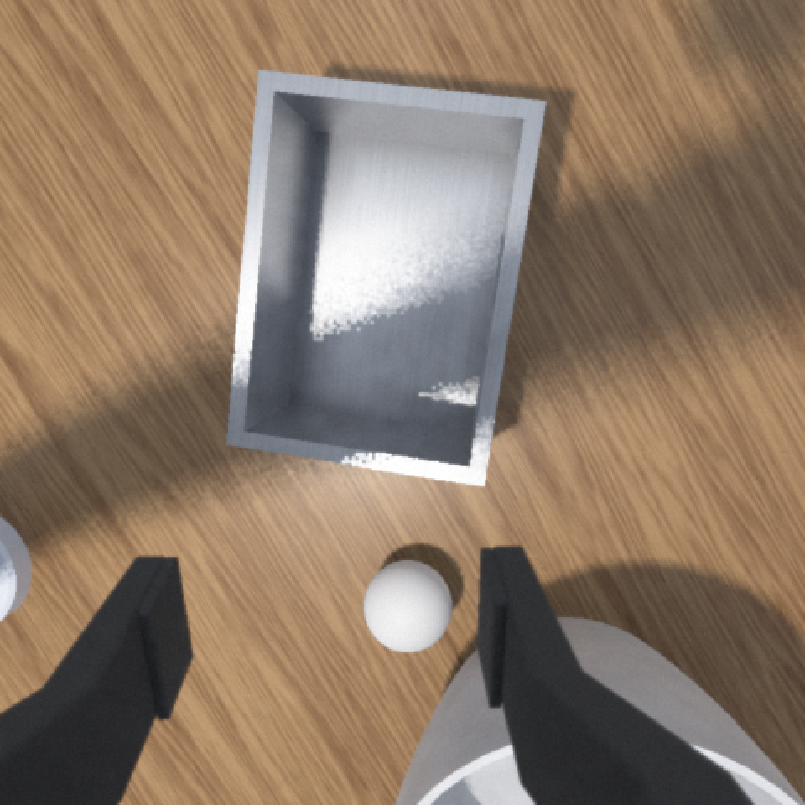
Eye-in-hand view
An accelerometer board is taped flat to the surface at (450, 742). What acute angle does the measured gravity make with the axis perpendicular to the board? about 85 degrees
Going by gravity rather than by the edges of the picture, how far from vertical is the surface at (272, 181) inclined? about 2 degrees
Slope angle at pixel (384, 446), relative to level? about 89 degrees
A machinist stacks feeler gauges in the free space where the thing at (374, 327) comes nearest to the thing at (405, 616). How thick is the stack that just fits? about 0.078 meters
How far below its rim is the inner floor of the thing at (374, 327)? about 0.083 meters
